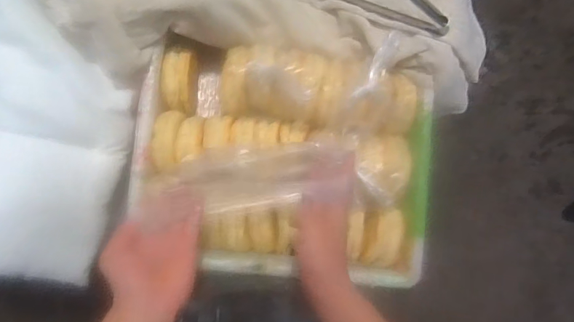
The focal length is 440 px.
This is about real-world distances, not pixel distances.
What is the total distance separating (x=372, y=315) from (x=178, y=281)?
211 millimetres

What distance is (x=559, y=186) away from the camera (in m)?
1.63

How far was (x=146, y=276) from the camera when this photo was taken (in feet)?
1.53

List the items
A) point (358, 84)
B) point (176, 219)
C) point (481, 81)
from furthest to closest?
point (481, 81)
point (358, 84)
point (176, 219)

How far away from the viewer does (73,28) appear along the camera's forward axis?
51.4cm

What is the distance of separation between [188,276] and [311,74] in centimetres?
32.2

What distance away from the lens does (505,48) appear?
6.042ft

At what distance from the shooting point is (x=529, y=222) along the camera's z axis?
156.0 cm

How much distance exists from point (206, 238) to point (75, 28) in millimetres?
317

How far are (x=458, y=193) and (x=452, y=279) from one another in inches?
14.05

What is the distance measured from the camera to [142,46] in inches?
22.89

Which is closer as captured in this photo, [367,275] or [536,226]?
[367,275]

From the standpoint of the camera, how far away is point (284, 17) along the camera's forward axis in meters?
0.64

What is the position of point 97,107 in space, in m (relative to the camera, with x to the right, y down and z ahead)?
(-0.262, -0.074, 0.604)

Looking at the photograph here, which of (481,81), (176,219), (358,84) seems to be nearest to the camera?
(176,219)

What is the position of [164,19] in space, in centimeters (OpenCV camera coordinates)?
(-15.8, -18.1, 55.9)

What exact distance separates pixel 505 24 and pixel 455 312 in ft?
3.99

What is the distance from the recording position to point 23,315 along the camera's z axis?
4.736 ft

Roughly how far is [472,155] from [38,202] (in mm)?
1462

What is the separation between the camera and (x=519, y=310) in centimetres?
159.6

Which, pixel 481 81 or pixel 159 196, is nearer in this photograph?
pixel 159 196

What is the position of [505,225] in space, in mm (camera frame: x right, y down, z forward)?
(796, 235, 1579)

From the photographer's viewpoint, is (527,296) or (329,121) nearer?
(329,121)
